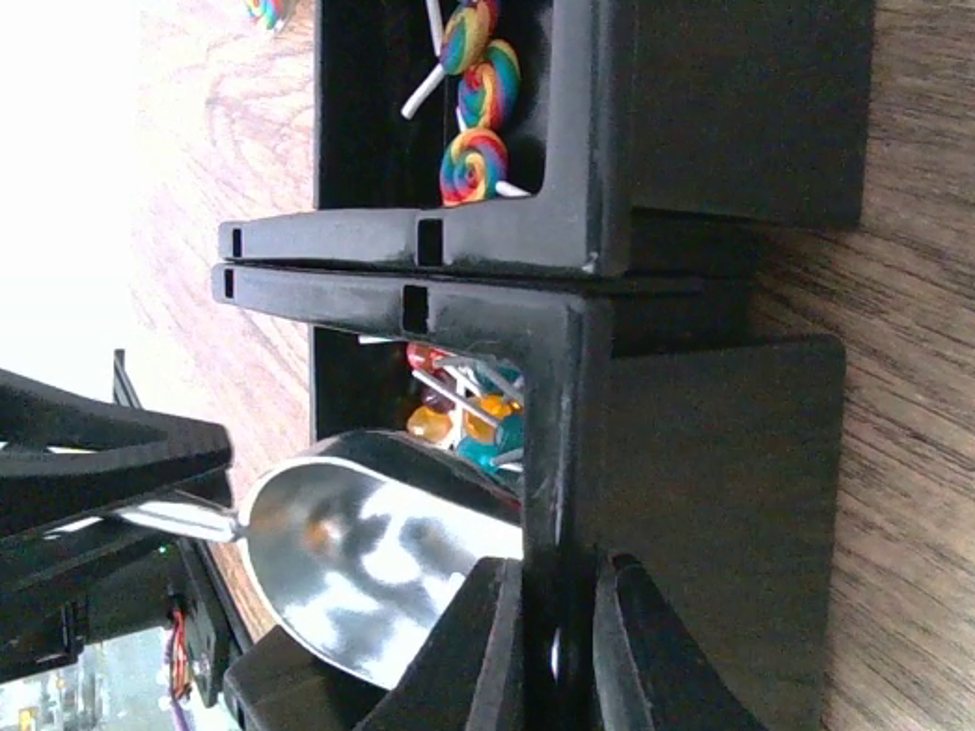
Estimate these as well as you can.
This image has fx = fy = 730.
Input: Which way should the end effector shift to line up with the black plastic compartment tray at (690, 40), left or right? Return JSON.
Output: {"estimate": "right"}
